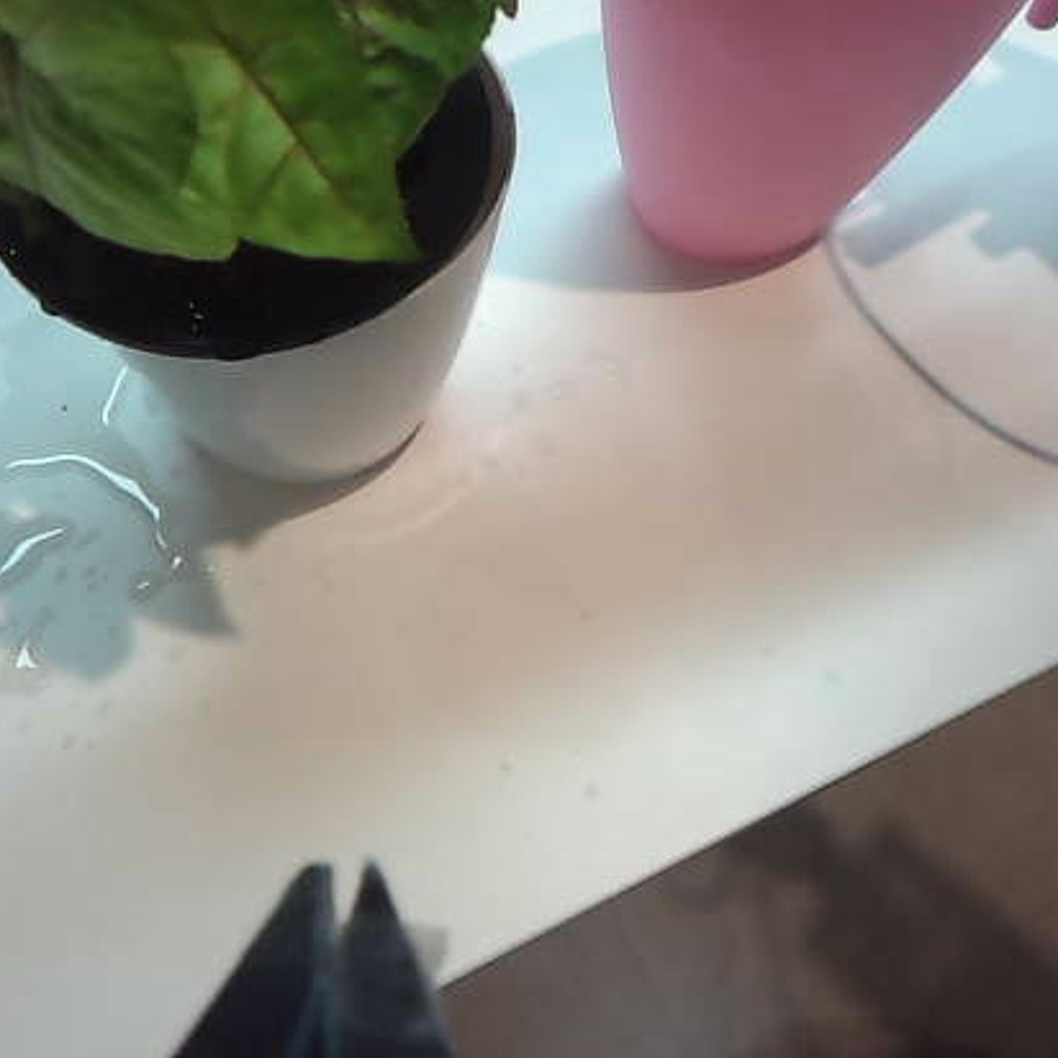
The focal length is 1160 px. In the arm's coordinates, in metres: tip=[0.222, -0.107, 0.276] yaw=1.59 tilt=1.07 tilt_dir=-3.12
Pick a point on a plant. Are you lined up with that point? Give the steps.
Plant: pixel (312, 340)
Spot straight below the gripper: below the picture
Offset right in the picture ≈ -0.027 m
Offset up in the picture ≈ 0.150 m
Picture right, in the arm's axes = (cos(yaw), sin(yaw)) = (cos(1.59), sin(1.59)) = (-0.019, 1.000)
Picture up, in the arm's axes = (-sin(yaw), cos(yaw)) = (-1.000, -0.019)
Move = offset right × picture right + offset up × picture up = -0.027 × (-0.019, 1.000) + 0.150 × (-1.000, -0.019) = (-0.149, -0.030) m
Target = tip + move = (0.222, -0.107) + (-0.149, -0.030) = (0.073, -0.137) m
Distance to move = √((-0.149)² + (-0.030)²) = 0.152 m
Lined up (within 0.02 m)? 0.152 ≥ 0.02, so no
